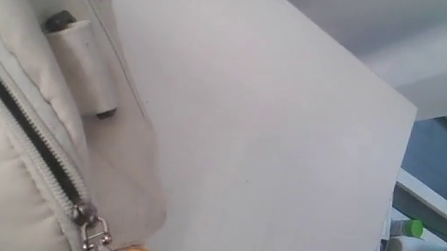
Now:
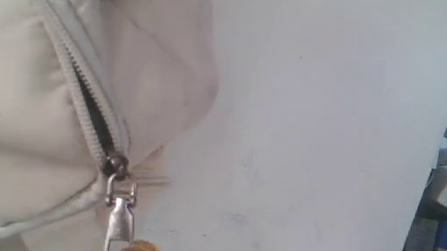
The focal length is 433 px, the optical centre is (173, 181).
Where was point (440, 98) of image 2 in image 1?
[371, 211]
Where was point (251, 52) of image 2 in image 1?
[203, 181]
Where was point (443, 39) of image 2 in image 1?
[371, 160]
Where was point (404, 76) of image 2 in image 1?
[338, 194]
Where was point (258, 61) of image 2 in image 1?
[209, 188]
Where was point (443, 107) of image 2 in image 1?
[375, 219]
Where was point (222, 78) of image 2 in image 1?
[177, 206]
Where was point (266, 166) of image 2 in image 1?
out of view
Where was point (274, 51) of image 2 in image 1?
[223, 179]
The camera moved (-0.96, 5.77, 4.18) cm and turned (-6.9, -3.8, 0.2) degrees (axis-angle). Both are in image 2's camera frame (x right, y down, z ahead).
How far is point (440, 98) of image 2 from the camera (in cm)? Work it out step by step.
In image 1: (371, 211)
Lens distortion: small
Corrected for the turn = (371, 211) rotated by (6.9, 3.8, -0.2) degrees = (407, 158)
Shift in y = 158 − 98 = 60 px
Pixels from centre = 158 − 181 = -23 px
Depth = (focal length × move down − pixels from centre × move ahead) / shift = (433 × 5.77 − (-23) × 4.18) / 60 = (2498.41 − (-96.14)) / 60 = 2594.55 / 60 = 43.2 cm
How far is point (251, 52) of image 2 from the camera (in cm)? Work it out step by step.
In image 1: (203, 181)
Lens distortion: small
Corrected for the turn = (203, 181) rotated by (6.9, 3.8, -0.2) degrees = (232, 128)
Shift in y = 128 − 52 = 76 px
Pixels from centre = 128 − 181 = -53 px
Depth = (focal length × move down − pixels from centre × move ahead) / shift = (433 × 5.77 − (-53) × 4.18) / 76 = (2498.41 − (-221.54)) / 76 = 2719.95 / 76 = 35.8 cm
